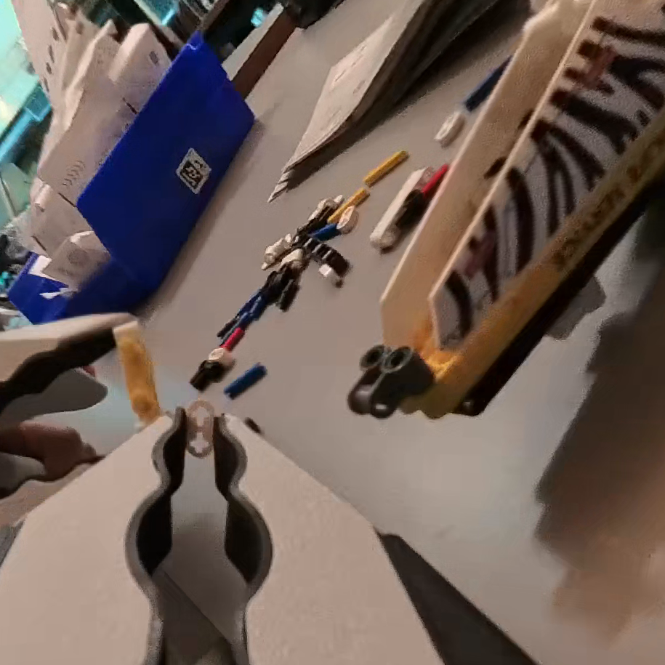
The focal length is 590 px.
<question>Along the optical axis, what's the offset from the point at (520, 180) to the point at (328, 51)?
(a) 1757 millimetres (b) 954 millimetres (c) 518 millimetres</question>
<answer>(c)</answer>
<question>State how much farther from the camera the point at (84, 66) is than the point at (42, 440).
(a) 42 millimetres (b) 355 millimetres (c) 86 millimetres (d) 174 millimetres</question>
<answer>(b)</answer>
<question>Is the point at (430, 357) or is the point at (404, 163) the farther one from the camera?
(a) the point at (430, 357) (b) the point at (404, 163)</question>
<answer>(b)</answer>
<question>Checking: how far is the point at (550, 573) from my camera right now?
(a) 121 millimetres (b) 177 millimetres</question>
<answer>(a)</answer>
